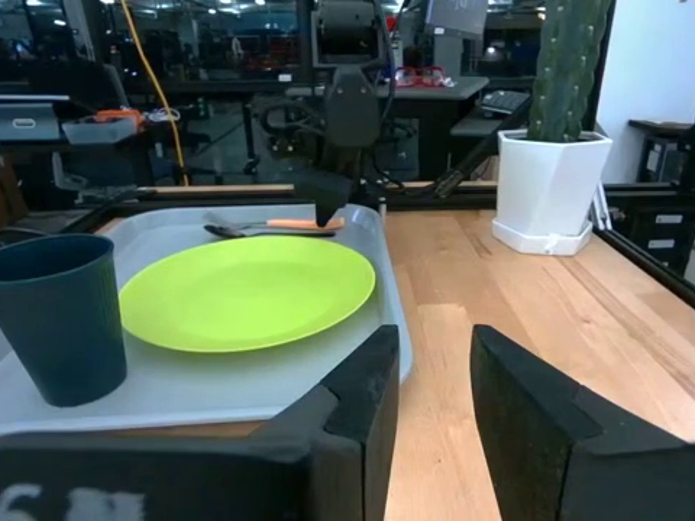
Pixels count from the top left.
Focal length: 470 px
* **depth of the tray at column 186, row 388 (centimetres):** 35.0
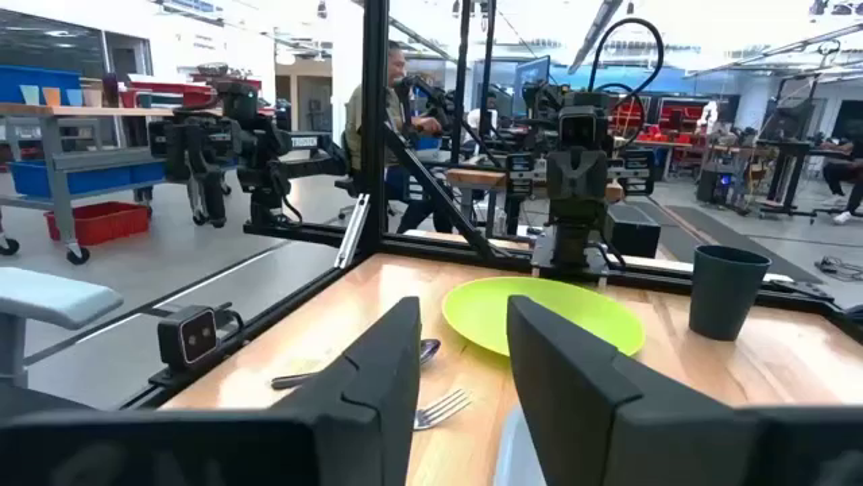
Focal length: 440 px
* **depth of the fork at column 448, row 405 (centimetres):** 38.7
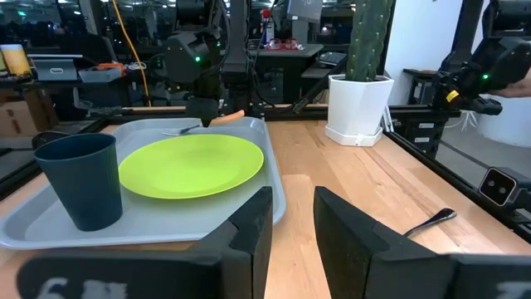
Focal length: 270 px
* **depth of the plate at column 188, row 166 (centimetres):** 48.9
